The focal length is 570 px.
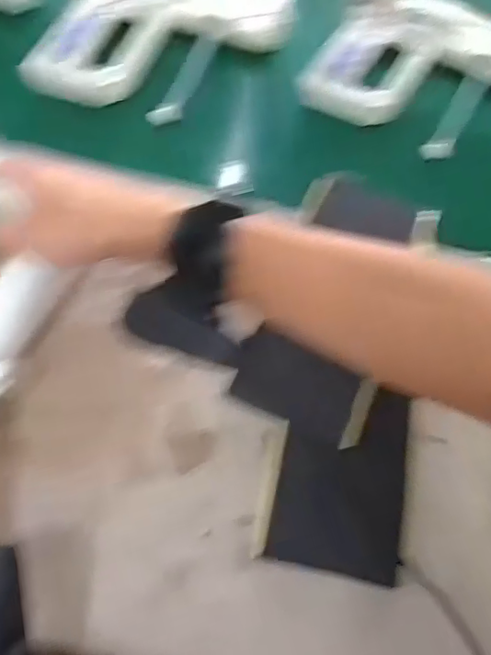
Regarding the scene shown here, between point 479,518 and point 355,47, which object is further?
point 355,47

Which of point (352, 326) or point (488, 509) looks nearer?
point (352, 326)

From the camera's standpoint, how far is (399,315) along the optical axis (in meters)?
0.307

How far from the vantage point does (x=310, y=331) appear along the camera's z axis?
33.3 cm

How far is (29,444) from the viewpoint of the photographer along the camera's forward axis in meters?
0.394

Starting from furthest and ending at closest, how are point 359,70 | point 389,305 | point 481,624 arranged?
point 359,70, point 481,624, point 389,305

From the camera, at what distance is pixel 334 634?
36.9 centimetres

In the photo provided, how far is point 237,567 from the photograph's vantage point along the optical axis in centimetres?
37.9

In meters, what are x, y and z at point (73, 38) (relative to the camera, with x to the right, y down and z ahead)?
(-0.164, -0.275, 0.534)

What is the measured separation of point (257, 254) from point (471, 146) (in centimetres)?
60.6

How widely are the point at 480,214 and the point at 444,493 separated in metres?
0.550

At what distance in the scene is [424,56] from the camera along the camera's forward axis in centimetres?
56.8

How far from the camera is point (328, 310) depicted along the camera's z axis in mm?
323

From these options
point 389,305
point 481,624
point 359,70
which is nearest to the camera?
point 389,305

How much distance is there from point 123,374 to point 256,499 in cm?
12.6

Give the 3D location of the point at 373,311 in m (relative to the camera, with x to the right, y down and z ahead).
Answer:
(0.070, -0.009, 0.313)

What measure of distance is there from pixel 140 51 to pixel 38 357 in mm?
327

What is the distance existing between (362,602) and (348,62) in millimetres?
479

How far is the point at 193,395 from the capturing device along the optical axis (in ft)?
1.345

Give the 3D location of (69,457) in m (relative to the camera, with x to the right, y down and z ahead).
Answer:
(-0.120, 0.089, 0.397)

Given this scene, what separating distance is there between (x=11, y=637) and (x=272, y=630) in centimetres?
16.1

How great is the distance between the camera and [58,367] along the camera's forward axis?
15.99 inches

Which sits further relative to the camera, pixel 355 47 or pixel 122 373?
pixel 355 47
